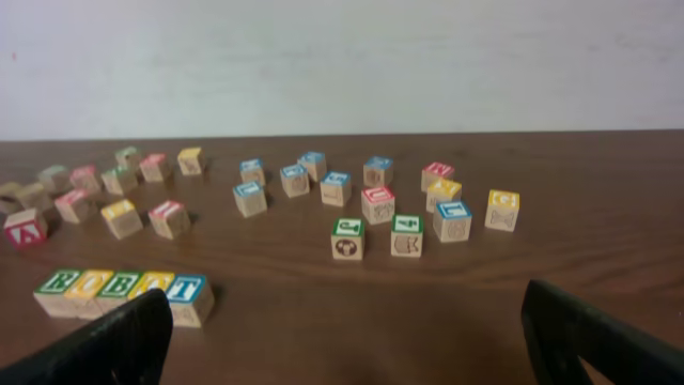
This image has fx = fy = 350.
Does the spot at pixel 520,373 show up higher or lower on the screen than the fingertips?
lower
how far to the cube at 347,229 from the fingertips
9.9 inches
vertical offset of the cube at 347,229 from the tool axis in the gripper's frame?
down 4.2 inches
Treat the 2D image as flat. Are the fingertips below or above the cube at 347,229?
below
